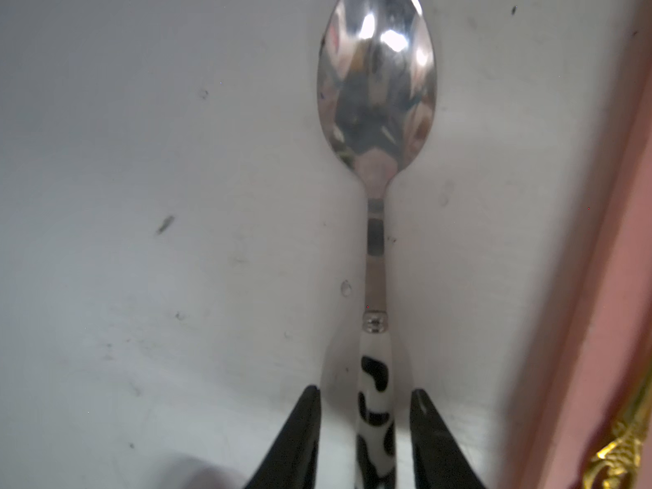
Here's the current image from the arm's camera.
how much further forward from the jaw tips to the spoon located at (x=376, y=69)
about 0.037 m
